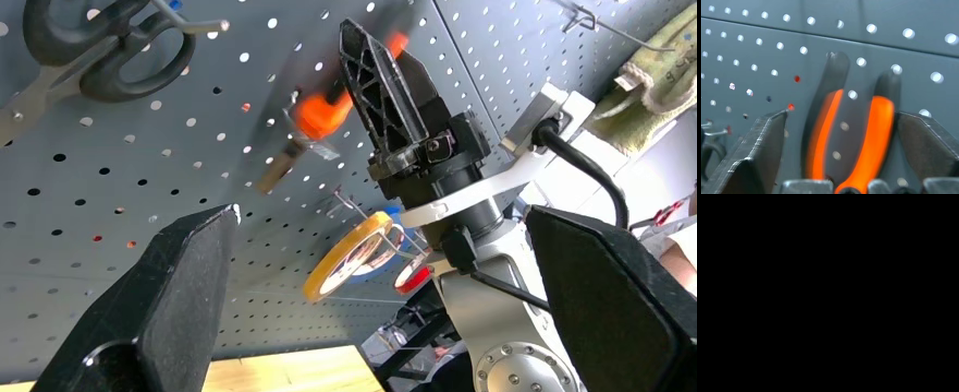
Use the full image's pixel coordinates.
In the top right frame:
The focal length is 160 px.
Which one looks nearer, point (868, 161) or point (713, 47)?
point (868, 161)

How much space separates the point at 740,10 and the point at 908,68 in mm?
169

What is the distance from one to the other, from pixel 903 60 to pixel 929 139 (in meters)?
0.06

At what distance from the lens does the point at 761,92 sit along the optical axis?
14.6 centimetres

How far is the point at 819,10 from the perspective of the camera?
0.433 feet

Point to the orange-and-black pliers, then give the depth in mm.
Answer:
(873, 139), 99 mm

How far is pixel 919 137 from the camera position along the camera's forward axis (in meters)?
0.08

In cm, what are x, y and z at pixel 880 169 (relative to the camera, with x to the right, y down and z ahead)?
(3.2, 4.5, 9.8)

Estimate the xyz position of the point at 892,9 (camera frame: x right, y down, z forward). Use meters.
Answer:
(0.047, -0.064, 0.114)

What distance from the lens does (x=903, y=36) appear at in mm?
111

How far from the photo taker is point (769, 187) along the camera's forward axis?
68 mm

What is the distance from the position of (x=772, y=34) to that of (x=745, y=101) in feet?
0.23

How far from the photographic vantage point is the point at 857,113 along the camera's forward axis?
116 mm

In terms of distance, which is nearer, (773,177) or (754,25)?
(773,177)

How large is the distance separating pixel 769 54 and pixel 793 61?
0.03 meters

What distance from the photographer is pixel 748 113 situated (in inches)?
5.94

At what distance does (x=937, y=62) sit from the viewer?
0.10 m
